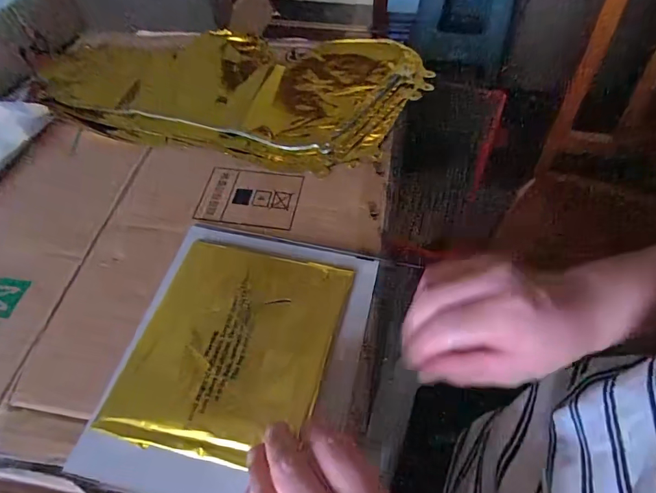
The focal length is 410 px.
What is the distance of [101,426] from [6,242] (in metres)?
0.20

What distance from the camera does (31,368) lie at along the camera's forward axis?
29.9 cm

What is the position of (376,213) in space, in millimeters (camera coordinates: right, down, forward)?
(44, -30, 372)

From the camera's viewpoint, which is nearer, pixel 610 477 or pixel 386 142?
pixel 610 477

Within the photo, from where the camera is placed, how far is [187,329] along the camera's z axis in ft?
0.99

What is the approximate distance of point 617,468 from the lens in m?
0.21

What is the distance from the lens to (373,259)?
333mm

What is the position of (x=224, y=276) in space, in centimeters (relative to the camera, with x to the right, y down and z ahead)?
(-8.1, 2.4, 32.5)

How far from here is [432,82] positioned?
0.48 meters

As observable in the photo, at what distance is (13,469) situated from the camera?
261mm

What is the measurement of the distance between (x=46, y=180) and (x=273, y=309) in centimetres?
26.7

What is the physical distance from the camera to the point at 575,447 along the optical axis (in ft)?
0.82

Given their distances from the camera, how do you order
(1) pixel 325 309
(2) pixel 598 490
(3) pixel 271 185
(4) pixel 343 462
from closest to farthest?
(4) pixel 343 462, (2) pixel 598 490, (1) pixel 325 309, (3) pixel 271 185

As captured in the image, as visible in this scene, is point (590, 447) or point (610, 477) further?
point (590, 447)

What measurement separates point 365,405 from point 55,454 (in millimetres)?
201

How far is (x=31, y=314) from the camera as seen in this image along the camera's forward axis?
1.066ft

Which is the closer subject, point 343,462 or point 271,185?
point 343,462

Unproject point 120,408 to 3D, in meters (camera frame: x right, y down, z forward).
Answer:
(-0.136, 0.107, 0.272)

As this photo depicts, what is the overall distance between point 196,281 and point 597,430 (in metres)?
0.28

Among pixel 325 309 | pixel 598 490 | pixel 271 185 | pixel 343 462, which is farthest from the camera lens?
pixel 271 185

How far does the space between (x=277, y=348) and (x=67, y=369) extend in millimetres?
154

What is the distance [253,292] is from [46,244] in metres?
0.19

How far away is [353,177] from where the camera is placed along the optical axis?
39.9 centimetres
